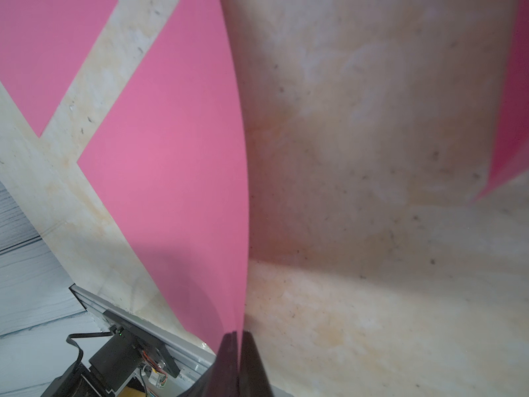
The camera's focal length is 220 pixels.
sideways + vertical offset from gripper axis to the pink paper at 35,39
124 mm left, 114 mm up
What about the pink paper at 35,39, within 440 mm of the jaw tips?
yes
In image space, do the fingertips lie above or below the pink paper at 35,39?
below
